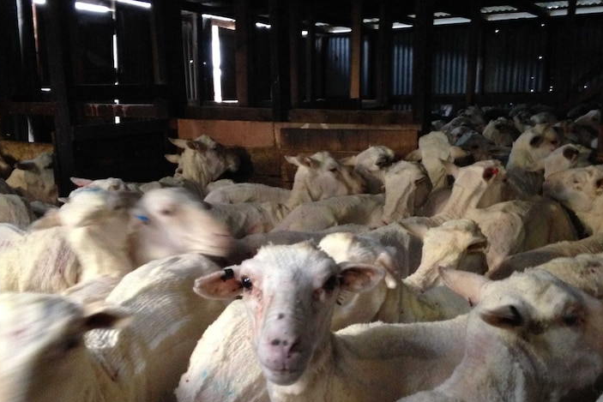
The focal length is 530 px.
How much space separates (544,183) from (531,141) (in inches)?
50.3

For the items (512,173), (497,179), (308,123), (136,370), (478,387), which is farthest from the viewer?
(308,123)

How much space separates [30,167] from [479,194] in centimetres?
526

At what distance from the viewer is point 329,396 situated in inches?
83.1

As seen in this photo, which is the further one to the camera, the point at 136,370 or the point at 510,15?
the point at 510,15

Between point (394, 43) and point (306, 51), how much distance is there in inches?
163

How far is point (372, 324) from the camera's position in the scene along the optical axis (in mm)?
2630

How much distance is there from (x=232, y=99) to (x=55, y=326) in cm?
1739

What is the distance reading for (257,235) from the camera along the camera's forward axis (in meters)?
4.31

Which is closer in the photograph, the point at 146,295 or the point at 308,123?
the point at 146,295

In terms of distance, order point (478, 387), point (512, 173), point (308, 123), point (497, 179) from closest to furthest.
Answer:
point (478, 387) → point (497, 179) → point (512, 173) → point (308, 123)

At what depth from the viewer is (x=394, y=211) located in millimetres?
5212

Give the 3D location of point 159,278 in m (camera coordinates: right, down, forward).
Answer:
(-0.70, 0.38, 2.67)

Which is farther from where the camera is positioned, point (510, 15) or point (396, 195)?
point (510, 15)

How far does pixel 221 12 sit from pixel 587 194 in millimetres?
12225

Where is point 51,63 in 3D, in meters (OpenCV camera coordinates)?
(-2.89, -1.59, 6.12)

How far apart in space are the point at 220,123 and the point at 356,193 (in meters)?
2.45

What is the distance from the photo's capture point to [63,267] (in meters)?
3.30

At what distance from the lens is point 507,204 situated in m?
4.66

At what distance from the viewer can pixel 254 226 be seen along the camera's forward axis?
5320 mm

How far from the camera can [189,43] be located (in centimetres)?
1617

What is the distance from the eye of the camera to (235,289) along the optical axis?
2.22 metres

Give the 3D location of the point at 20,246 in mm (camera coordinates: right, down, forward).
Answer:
(-1831, 295, 3492)
